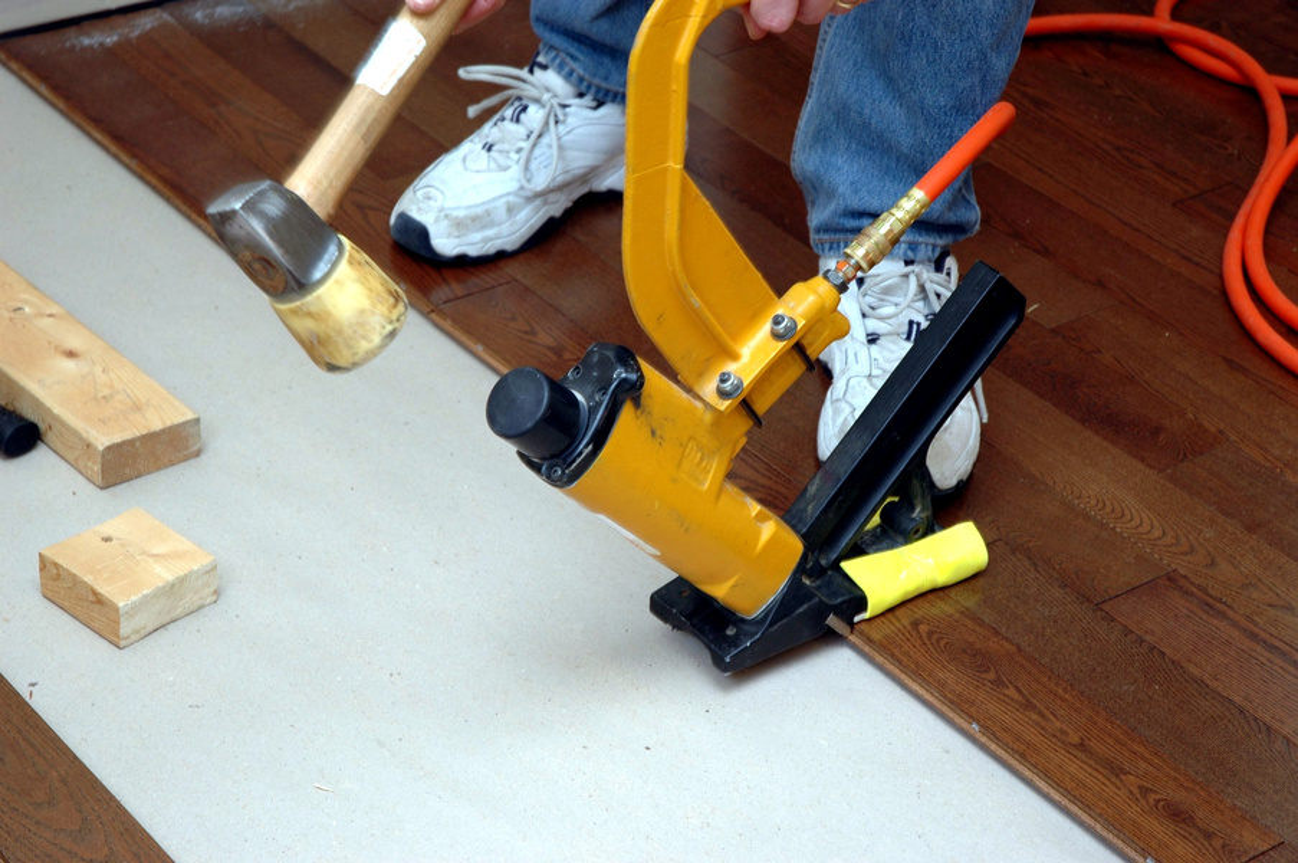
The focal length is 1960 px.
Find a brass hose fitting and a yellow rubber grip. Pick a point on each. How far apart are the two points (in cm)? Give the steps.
Brass hose fitting: at (878, 239), depth ≈ 150.5 cm
Yellow rubber grip: at (917, 567), depth ≈ 167.8 cm
Gap across the image ≈ 27.0 cm
Depth gap = 167.8 - 150.5 = 17.3 cm
Total distance = sqrt(gap across the image^2 + depth gap^2) = sqrt(27.0^2 + 17.3^2) = 32.1 cm
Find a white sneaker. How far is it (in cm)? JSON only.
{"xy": [512, 167], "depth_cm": 202.6}
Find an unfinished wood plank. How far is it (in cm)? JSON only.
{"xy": [128, 577], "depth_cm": 157.7}
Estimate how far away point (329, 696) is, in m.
1.568
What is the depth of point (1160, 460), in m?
1.857
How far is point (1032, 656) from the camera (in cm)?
165.0
